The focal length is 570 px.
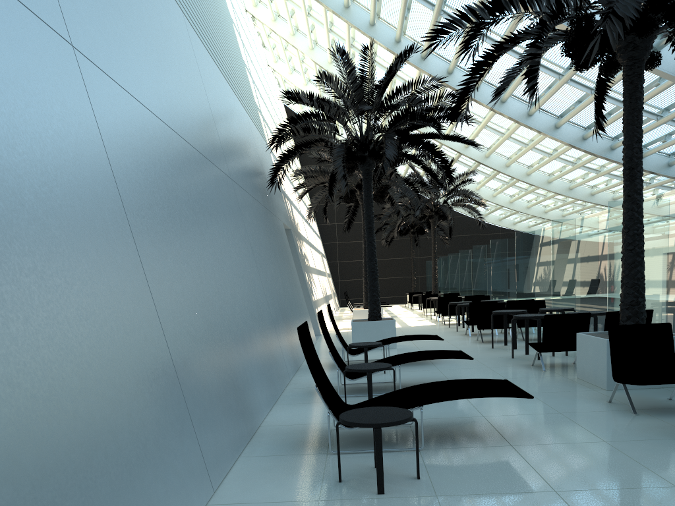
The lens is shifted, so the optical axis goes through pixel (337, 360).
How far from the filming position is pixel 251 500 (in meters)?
4.12

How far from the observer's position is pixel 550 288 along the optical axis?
1423cm

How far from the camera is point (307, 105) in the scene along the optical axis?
1159cm

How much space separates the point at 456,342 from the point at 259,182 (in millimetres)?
5729

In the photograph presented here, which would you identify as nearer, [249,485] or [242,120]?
[249,485]

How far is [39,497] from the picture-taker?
2284 mm

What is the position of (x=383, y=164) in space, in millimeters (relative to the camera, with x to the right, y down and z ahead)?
(894, -3765, 11062)

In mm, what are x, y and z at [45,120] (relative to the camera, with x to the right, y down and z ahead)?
(-1633, -1336, 3211)

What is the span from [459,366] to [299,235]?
11305 mm

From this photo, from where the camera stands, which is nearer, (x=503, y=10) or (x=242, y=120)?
(x=503, y=10)

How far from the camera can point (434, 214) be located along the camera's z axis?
83.3 feet

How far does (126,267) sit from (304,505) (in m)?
2.00

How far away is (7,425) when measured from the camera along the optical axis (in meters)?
2.21

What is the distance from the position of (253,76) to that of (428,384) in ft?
53.0

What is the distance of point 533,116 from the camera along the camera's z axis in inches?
721

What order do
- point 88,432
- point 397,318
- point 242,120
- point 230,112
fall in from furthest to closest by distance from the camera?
point 397,318
point 242,120
point 230,112
point 88,432

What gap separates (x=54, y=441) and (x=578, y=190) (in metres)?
25.9

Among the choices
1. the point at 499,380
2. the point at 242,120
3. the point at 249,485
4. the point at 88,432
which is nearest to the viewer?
the point at 88,432

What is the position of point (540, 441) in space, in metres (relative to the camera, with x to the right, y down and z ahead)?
(1.84, 0.74, 5.20)

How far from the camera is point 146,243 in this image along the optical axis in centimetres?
429

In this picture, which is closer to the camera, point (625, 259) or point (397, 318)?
point (625, 259)

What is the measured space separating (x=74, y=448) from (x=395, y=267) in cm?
3590

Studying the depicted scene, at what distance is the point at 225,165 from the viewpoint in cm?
865
